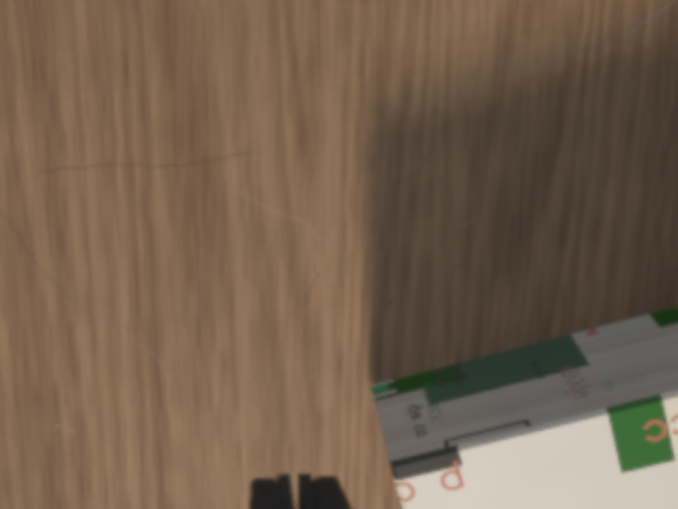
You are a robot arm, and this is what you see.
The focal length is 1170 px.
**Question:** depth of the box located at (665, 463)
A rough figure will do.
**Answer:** I'd say 21 cm.

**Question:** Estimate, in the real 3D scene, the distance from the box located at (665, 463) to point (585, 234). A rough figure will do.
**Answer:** Somewhere around 4 cm.

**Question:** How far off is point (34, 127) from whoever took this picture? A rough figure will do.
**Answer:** Roughly 21 cm.

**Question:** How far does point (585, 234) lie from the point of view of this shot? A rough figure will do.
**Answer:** Somewhere near 23 cm.

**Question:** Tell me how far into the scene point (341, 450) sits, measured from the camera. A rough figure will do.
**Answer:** Looks like 24 cm.

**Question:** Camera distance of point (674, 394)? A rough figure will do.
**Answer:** Roughly 21 cm.

